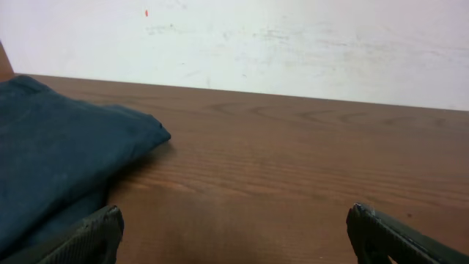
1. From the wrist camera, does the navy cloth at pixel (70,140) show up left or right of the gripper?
left
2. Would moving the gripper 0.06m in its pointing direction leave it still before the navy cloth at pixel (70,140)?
yes
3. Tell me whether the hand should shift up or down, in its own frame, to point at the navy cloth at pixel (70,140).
down
